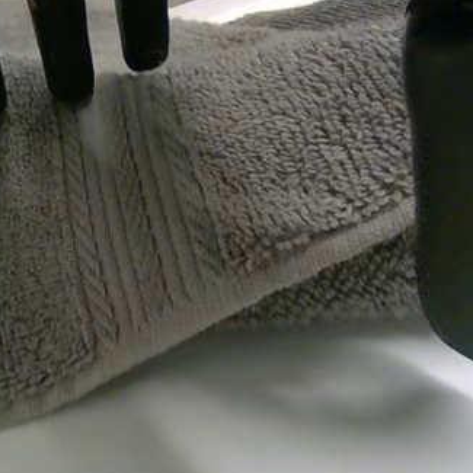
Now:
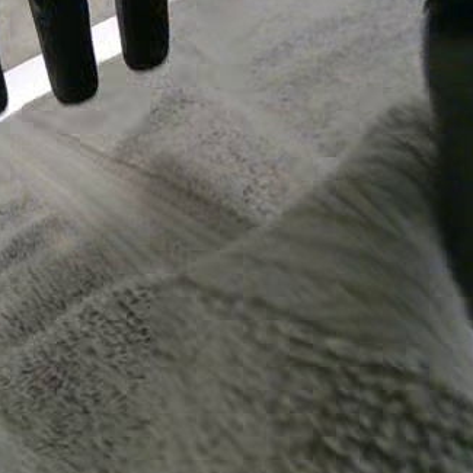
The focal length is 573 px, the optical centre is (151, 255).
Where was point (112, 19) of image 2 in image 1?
out of view
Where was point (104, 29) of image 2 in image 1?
out of view
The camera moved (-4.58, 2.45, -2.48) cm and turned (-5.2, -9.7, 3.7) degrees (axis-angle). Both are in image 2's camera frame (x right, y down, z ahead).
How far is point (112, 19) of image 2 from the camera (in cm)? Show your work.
In image 1: out of view, so can't triangulate
Estimated depth ~ 62.6 cm
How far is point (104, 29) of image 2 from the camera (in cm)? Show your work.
In image 1: out of view, so can't triangulate
Estimated depth ~ 60.3 cm
